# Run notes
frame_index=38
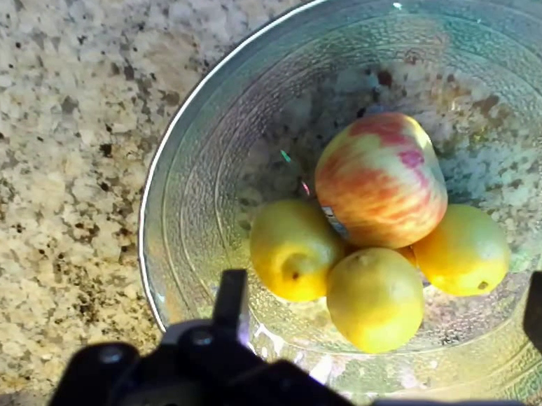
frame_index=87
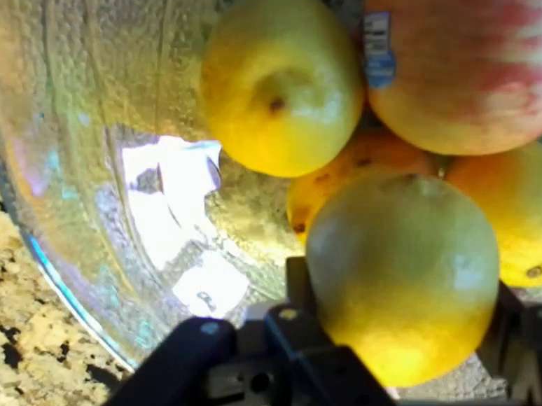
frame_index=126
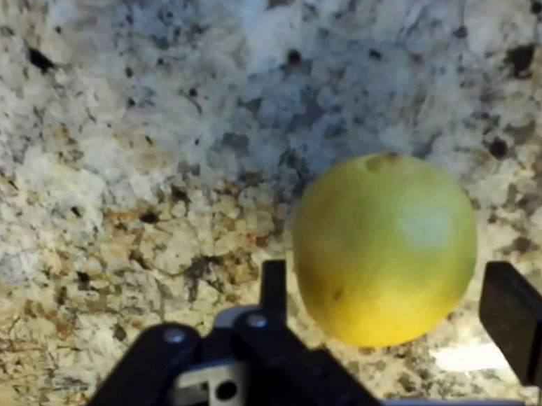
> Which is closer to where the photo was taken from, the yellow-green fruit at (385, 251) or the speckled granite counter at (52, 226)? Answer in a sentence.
The nearer to the camera, of the yellow-green fruit at (385, 251) and the speckled granite counter at (52, 226), is the yellow-green fruit.
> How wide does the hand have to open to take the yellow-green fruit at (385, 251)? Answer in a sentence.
A gripper closing on the yellow-green fruit at (385, 251) needs an opening of about 5.2 cm.
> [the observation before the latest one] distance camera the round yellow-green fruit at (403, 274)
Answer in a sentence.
The z-distance from the camera to the round yellow-green fruit at (403, 274) is 12.6 cm.
